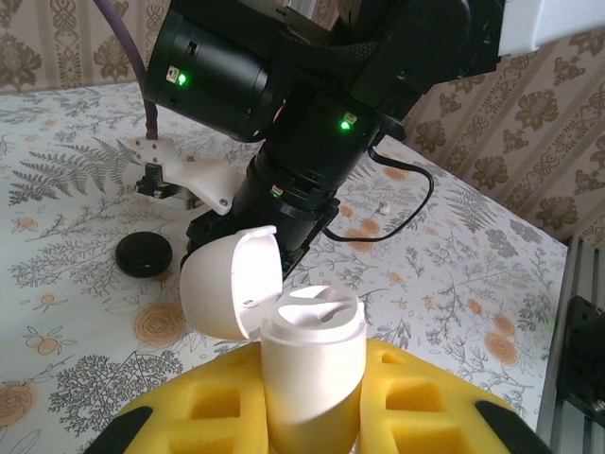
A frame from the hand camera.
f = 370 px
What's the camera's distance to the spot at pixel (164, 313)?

31.5 cm

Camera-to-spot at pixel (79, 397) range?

25.0 cm

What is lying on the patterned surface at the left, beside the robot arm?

A round black object

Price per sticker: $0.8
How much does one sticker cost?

One sticker costs $0.8.

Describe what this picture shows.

A black robot arm with green lights reaches over a flower-patterned surface near a white rounded object, while yellow gripper fingers and a white cylindrical piece fill the foreground.

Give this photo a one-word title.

Robotics

